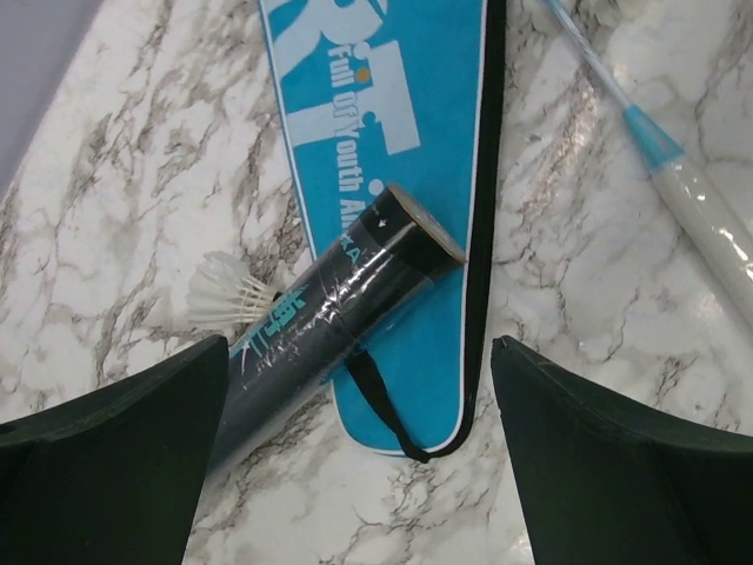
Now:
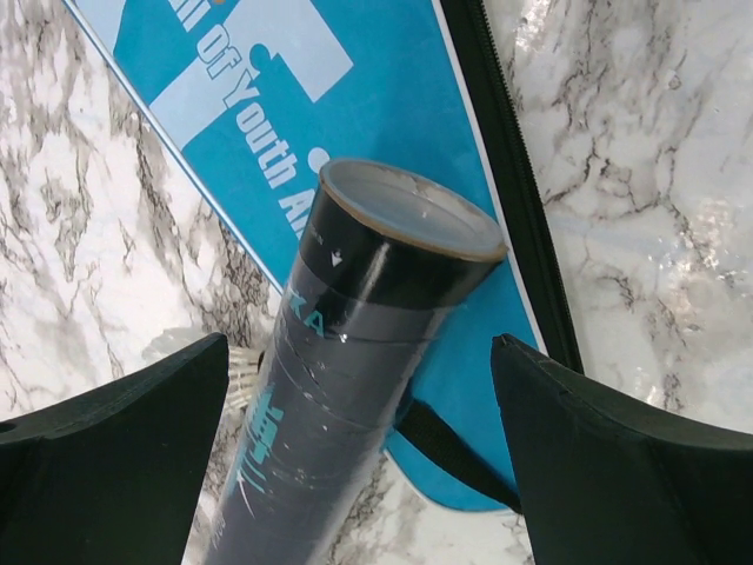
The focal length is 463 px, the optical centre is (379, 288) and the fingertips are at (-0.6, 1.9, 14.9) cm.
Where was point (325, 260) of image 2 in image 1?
[375, 223]
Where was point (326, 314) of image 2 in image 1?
[362, 251]
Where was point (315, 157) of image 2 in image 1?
[375, 184]
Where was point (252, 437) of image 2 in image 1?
[271, 318]
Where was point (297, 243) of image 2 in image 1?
[342, 227]
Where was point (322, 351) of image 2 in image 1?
[351, 272]
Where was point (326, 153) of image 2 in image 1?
[382, 184]
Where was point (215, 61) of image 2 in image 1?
[341, 109]
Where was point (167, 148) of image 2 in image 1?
[284, 142]
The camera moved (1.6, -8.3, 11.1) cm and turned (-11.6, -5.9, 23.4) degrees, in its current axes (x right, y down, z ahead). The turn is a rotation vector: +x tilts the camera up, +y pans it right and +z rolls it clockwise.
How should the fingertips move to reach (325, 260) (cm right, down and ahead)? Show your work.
Match in image 1: (375, 223)
Lens distortion: small
Corrected for the turn = (375, 223) rotated by (11.6, 5.9, -23.4) degrees = (376, 123)
Shift in y = 123 - 260 = -137 px
Pixels from centre = 123 - 288 = -165 px
Depth = (focal length * move down - pixels from centre * move ahead) / shift = (463 * (-8.3) - (-165) * 11.1) / (-137) = (-3842.9 - (-1831.5)) / (-137) = -2011.4 / (-137) = 14.7 cm
Right of the camera = (x - centre x) * depth / focal length = (325 - 379) * 14.7 / 463 = -1.7 cm
Down from the camera = (y - centre y) * depth / focal length = (260 - 288) * 14.7 / 463 = -0.9 cm
Offset = (right, down, depth) - fingertips = (-1.7, -0.9, 14.7) - (-0.6, 1.9, 14.9) = (-1.1, -2.8, -0.2) cm
Between the fingers? no
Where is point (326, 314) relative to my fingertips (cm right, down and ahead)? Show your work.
Match in image 1: (362, 251)
Lens distortion: small
Corrected for the turn = (362, 251) rotated by (11.6, 5.9, -23.4) degrees = (376, 157)
Shift in y = 157 - 314 = -157 px
Pixels from centre = 157 - 288 = -131 px
Depth = (focal length * move down - pixels from centre * move ahead) / shift = (463 * (-8.3) - (-131) * 11.1) / (-157) = (-3842.9 - (-1454.1)) / (-157) = -2388.8 / (-157) = 15.2 cm
Right of the camera = (x - centre x) * depth / focal length = (326 - 379) * 15.2 / 463 = -1.7 cm
Down from the camera = (y - centre y) * depth / focal length = (314 - 288) * 15.2 / 463 = 0.9 cm
Offset = (right, down, depth) - fingertips = (-1.7, 0.9, 15.2) - (-0.6, 1.9, 14.9) = (-1.1, -1.0, 0.3) cm
Between the fingers? maybe
